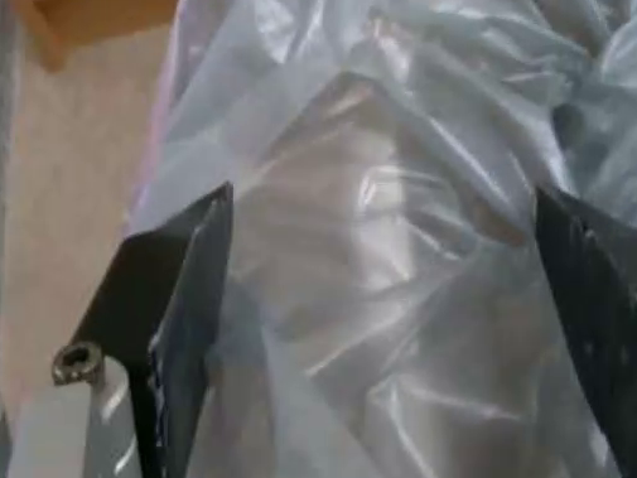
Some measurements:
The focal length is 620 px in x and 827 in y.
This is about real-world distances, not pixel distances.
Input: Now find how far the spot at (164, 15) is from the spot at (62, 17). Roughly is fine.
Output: About 8 centimetres.
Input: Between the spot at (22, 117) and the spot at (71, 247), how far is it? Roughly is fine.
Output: That's roughly 10 centimetres.
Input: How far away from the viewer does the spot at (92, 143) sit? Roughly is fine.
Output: It's 46 centimetres away.
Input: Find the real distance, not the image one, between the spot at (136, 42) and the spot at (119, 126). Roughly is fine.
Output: About 6 centimetres, straight-line.
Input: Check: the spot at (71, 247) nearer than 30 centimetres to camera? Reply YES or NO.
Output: NO
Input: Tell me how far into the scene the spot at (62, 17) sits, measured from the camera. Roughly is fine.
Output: I'd estimate 47 centimetres.
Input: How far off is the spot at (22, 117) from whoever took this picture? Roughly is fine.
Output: Roughly 48 centimetres.
